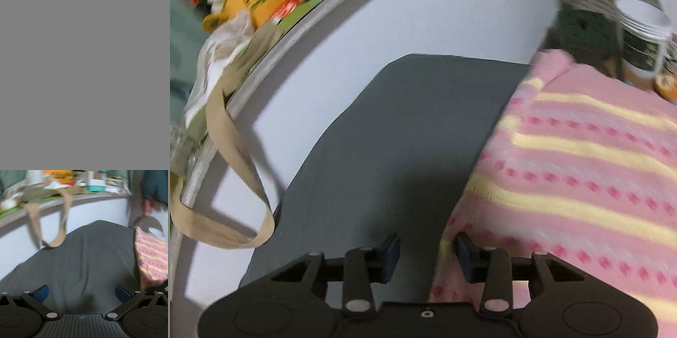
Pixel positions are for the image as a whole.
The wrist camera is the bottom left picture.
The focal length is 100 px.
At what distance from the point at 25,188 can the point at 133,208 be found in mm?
1418

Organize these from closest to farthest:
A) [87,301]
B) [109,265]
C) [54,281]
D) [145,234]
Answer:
[87,301] → [54,281] → [109,265] → [145,234]

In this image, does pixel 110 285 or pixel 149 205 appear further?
pixel 149 205

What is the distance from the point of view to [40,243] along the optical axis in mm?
295

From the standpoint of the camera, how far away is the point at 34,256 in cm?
27.0

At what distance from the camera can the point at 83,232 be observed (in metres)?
0.387

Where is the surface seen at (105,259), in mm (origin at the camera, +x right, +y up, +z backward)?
(56, -14, -267)

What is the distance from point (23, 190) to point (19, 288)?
0.921ft

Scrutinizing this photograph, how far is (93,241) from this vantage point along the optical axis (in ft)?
1.107

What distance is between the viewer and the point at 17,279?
0.204 meters

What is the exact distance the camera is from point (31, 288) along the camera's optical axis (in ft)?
0.623

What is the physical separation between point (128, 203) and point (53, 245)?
1.147 m

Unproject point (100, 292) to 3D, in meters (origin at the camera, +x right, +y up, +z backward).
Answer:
(0.032, -0.076, -0.190)

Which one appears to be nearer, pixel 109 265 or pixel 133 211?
pixel 109 265

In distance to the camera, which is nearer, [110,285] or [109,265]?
[110,285]

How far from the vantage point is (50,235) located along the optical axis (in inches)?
12.61

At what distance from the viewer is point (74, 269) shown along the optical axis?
0.780ft

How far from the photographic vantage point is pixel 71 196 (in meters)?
0.310

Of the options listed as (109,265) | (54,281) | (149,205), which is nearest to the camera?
(54,281)

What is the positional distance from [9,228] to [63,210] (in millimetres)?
186

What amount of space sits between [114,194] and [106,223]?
0.998 feet

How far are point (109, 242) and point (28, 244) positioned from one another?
256 millimetres

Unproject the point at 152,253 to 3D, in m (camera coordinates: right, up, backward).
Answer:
(0.235, 0.006, -0.294)
